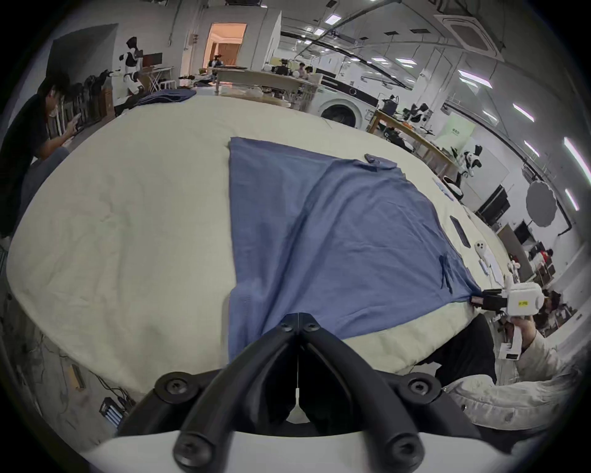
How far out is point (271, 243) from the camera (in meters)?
0.24

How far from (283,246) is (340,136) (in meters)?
0.69

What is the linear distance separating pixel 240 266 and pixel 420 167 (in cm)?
126.6

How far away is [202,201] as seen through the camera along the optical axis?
241 mm

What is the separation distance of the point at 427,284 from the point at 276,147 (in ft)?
1.57

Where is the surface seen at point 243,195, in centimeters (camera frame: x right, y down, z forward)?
(-8.5, -6.8, 27.4)

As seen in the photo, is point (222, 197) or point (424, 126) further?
point (424, 126)

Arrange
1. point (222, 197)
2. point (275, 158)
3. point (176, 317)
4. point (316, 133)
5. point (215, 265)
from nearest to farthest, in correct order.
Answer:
point (176, 317) < point (215, 265) < point (222, 197) < point (275, 158) < point (316, 133)

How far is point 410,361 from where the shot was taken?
17.7cm

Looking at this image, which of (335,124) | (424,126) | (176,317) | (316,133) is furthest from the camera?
(424,126)

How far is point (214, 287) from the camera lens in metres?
0.18

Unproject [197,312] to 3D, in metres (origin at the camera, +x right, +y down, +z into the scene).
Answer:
(-0.103, 0.079, 0.155)

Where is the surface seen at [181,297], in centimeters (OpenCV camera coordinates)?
(-12.4, 6.5, 15.6)

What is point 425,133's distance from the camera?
316.0 cm

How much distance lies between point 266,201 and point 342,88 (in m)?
1.51

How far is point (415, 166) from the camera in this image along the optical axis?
884 mm

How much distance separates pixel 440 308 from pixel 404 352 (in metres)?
0.17

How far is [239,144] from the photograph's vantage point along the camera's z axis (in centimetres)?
36.0

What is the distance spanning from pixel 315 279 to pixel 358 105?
168.2cm

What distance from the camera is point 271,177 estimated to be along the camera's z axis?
1.071ft

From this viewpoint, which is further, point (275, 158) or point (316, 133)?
point (316, 133)

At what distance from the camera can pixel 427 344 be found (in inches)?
8.01
